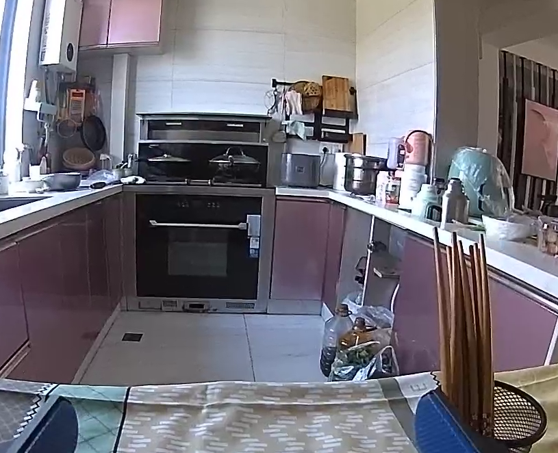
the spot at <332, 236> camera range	252.4cm
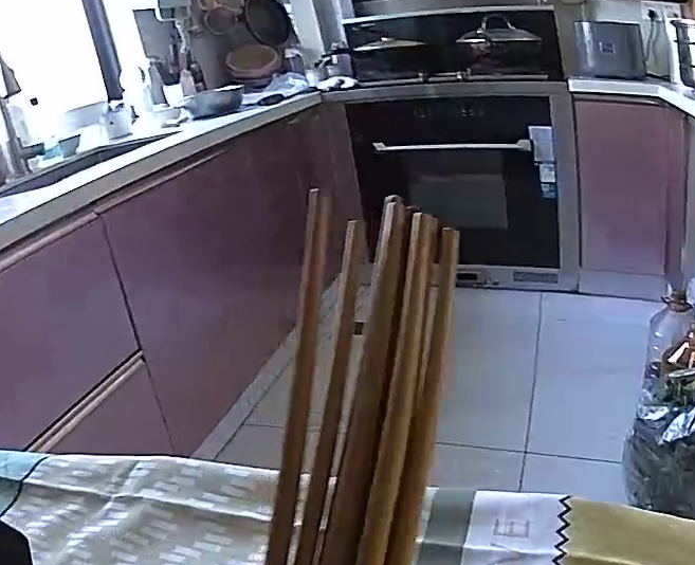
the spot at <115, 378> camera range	120.1cm
